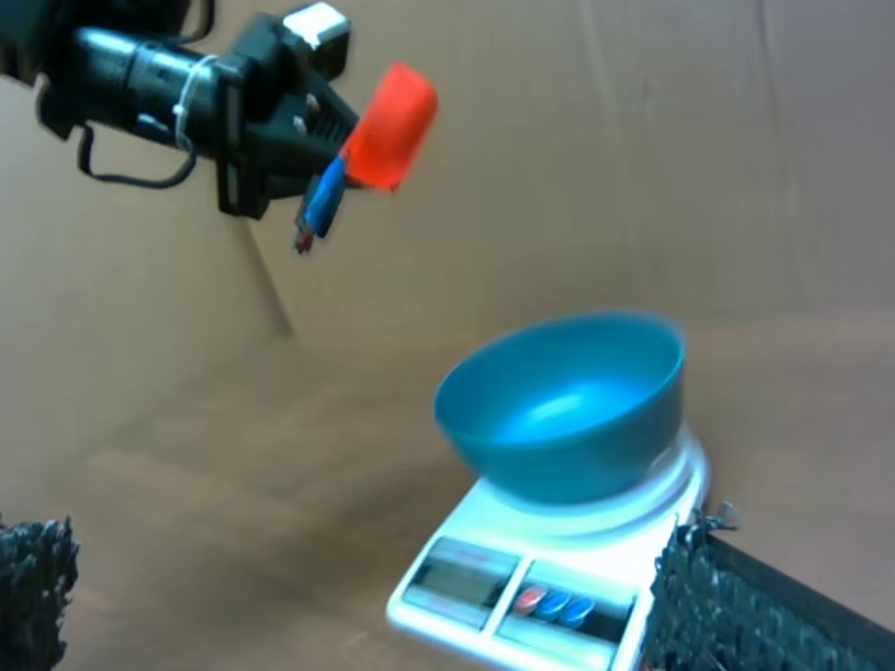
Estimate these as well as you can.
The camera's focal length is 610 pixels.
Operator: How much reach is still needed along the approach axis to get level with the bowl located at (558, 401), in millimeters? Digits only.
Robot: 334
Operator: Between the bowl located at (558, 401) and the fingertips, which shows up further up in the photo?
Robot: The bowl located at (558, 401).
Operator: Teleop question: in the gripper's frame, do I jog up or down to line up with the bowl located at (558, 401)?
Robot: down
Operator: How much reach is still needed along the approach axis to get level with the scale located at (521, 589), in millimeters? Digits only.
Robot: 186
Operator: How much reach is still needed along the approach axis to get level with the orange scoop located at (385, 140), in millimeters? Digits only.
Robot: 241
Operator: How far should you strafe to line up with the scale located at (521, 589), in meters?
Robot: right: 0.087
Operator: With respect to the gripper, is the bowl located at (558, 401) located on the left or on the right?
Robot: right
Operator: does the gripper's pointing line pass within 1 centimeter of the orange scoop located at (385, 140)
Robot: No.
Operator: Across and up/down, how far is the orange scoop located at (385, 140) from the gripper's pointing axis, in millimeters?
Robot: right: 6 and up: 33
